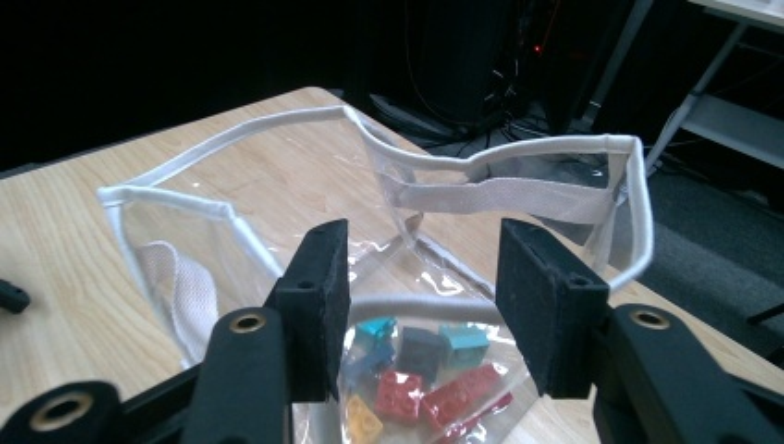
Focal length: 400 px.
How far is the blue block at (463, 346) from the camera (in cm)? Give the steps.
Actual span ≈ 3.2 cm
Edge pixels: (446, 346), (487, 346)
Apparent span = 487 - 446 = 41 px
Depth = focal length · actual span / apparent span = 400 · 3.2 / 41 = 31.2 cm
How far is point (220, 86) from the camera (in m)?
1.383
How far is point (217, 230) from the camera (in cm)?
20.1
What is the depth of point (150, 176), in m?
0.266
